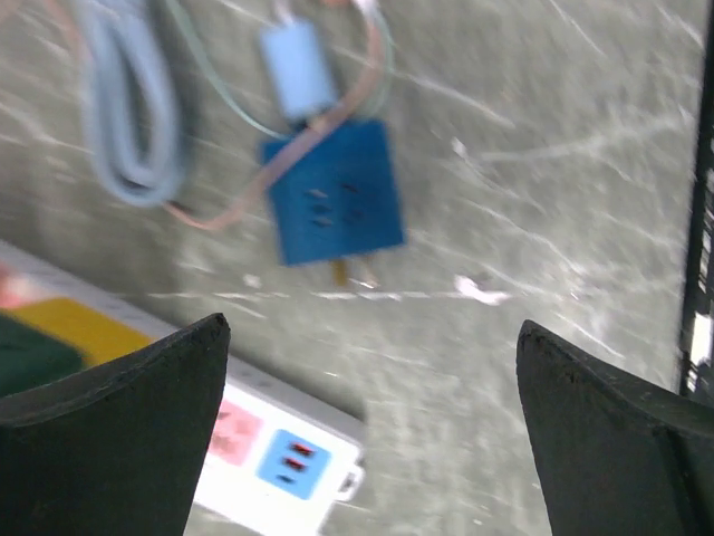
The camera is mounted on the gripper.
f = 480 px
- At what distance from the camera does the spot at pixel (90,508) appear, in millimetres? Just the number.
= 84
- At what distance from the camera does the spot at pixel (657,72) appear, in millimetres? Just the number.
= 253
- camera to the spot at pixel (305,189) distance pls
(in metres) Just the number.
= 0.220
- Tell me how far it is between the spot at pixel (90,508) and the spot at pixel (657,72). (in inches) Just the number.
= 12.2
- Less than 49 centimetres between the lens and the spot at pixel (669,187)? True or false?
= true
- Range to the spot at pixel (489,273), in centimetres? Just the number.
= 27.8
